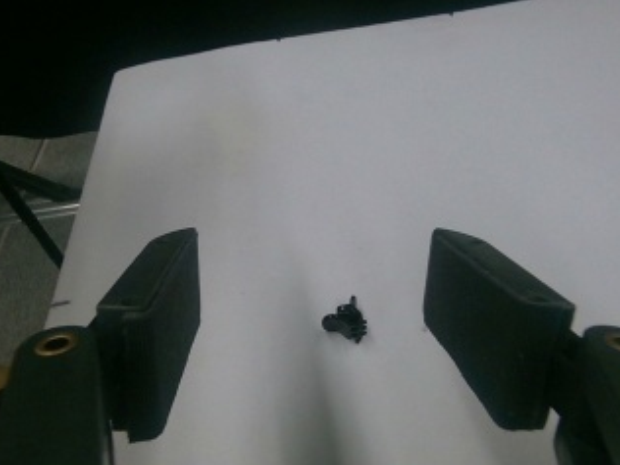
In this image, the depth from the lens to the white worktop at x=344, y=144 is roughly 24 cm.
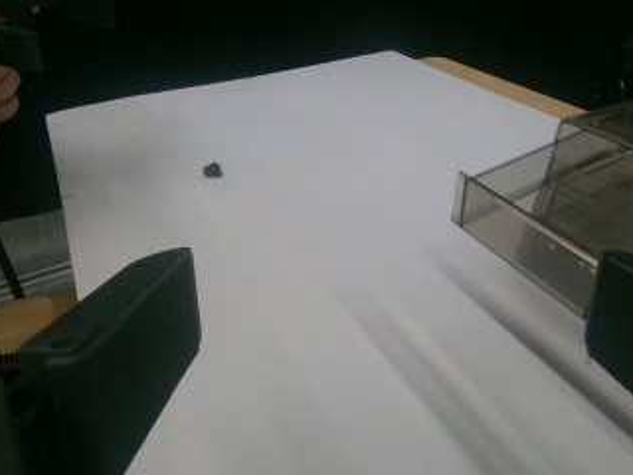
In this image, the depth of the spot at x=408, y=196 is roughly 36 cm.
